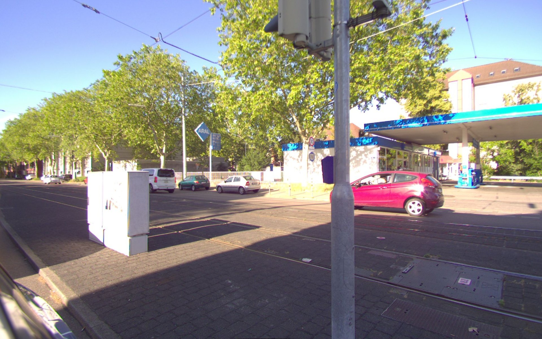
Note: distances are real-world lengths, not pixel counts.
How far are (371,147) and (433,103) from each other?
3415 centimetres

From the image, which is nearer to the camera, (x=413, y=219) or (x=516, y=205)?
(x=413, y=219)

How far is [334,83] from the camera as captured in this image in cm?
186

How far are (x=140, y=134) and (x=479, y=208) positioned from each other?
120 ft

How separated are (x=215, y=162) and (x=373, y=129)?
1567 inches

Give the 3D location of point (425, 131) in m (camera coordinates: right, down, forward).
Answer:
(13.29, -3.00, 23.55)

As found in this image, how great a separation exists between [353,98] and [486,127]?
25729 millimetres

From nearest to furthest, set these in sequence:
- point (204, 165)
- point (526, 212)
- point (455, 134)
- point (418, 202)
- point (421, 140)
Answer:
point (418, 202)
point (526, 212)
point (455, 134)
point (421, 140)
point (204, 165)

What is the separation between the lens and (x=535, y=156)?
40.8 m

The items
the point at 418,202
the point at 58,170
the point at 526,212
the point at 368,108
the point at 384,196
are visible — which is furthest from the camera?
the point at 58,170

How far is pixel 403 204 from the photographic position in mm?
9146

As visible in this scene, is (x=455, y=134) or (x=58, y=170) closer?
(x=455, y=134)

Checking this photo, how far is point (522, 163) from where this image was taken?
4267cm

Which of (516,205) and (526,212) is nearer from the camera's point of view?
(526,212)

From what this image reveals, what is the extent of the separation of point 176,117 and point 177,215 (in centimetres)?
2585

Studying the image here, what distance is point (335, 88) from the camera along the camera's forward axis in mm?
1911

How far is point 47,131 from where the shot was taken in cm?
4947

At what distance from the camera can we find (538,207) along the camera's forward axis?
11.4 m

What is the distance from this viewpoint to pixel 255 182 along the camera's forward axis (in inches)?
845

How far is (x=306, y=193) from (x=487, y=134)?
18836mm

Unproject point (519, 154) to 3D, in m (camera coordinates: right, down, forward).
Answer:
(37.76, -2.05, 42.10)

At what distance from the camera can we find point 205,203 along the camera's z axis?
12792 mm

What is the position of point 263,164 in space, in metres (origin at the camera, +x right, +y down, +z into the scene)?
(-0.43, -0.42, 32.92)
